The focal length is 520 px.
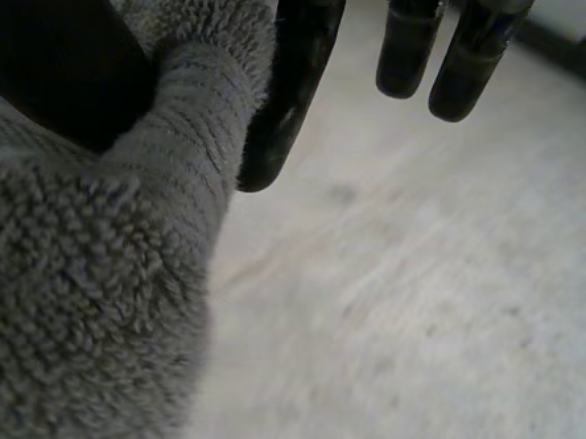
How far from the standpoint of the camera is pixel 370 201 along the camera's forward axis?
0.803m

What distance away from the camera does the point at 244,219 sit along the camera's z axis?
29.06 inches

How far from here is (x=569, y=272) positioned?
2.509 feet

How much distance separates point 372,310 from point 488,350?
0.143 metres

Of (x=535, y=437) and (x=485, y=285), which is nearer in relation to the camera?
(x=535, y=437)

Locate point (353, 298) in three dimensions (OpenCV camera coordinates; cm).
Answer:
(7.4, 10.0, 66.2)

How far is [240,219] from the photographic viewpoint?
2.420 ft

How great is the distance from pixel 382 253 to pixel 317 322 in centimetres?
15.6

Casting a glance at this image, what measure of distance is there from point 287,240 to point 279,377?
208mm

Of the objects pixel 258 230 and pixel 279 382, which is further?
pixel 258 230

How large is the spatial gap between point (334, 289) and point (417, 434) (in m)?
0.197

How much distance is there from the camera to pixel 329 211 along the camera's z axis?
0.771 meters

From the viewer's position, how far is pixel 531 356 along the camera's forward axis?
2.111ft

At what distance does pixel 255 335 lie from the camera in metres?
0.601

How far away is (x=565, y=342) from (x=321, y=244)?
325 millimetres

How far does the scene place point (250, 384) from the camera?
0.555 meters

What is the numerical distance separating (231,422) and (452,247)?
0.408 m

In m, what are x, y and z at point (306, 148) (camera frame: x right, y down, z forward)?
(0.022, -0.118, 0.877)

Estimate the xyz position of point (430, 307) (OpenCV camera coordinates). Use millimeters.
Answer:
(173, 112, 672)

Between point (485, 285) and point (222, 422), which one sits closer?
point (222, 422)

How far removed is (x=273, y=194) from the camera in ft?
2.584
